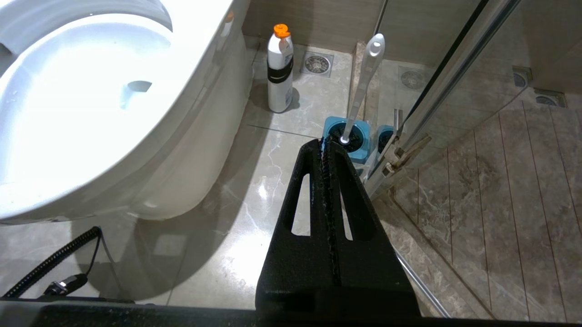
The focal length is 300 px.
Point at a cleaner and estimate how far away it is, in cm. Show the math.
Location: (279, 68)
Opposite edges: (267, 68), (292, 68)
Apparent span = 292 - 267 = 25 px
Physical span ~ 6.2 cm
Depth = focal length * physical span / apparent span = 300 * 6.2 / 25 = 74.4 cm
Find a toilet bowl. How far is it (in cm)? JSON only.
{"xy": [91, 104], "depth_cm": 55.9}
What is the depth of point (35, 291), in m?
0.629
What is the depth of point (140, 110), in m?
0.376
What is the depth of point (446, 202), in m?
0.720
